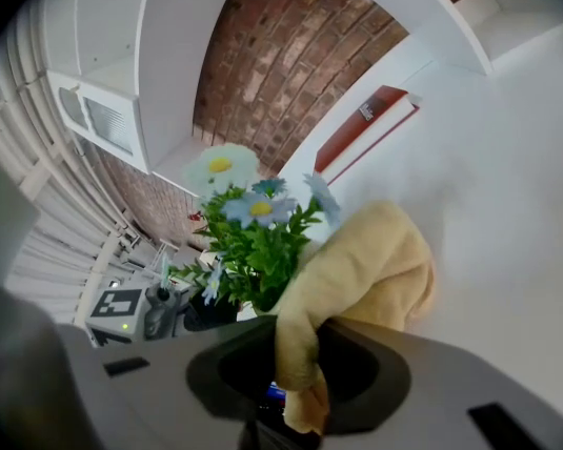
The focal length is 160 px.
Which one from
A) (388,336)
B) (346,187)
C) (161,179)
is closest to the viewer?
(388,336)

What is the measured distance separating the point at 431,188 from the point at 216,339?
0.212 m

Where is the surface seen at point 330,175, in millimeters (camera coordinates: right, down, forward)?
(107, -111, 332)

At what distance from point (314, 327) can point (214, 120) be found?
816 mm

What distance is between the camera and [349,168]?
0.991 feet

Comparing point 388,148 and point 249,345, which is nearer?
point 249,345

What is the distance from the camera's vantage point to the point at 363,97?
1.078ft

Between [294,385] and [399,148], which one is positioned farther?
[399,148]

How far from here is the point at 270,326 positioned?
0.267 ft

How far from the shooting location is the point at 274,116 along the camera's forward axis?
54.6cm

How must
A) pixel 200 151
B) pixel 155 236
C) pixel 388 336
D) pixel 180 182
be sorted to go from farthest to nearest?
pixel 155 236, pixel 200 151, pixel 180 182, pixel 388 336

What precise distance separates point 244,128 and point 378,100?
0.535 meters

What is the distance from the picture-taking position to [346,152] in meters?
0.284

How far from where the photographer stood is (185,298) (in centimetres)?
17.8

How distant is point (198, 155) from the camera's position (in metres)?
0.617

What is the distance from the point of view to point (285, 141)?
0.621m

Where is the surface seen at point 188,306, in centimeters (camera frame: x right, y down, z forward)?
(-11.5, 9.7, 16.8)

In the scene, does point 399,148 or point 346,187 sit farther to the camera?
point 346,187

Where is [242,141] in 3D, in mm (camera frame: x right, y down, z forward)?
(-180, -379, 681)

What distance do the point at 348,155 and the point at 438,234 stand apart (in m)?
0.238

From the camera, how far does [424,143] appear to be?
0.149 m

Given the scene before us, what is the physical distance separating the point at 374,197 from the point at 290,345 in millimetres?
203

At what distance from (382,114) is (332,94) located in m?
0.310
